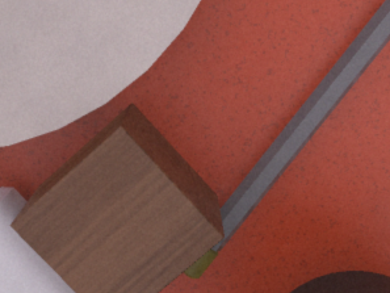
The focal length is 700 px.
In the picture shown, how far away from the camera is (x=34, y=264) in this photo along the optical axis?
196mm

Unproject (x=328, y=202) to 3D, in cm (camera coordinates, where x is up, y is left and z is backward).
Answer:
(-1.8, -4.2, -21.9)

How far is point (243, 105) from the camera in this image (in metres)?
0.21

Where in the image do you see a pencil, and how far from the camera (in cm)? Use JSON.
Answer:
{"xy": [314, 113], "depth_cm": 20.5}

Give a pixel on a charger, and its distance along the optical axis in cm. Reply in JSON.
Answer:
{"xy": [0, 273], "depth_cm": 19.5}

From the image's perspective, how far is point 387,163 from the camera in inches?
8.54

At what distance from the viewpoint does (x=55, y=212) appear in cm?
17.8

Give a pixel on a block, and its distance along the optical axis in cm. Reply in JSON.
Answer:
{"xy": [121, 217], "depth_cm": 17.8}

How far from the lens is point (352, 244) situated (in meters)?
0.22

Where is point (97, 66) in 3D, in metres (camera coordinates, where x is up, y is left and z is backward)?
(0.022, 0.027, -0.190)

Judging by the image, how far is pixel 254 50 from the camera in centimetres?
20.9

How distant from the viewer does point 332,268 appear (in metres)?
0.22

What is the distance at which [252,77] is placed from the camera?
0.691 feet
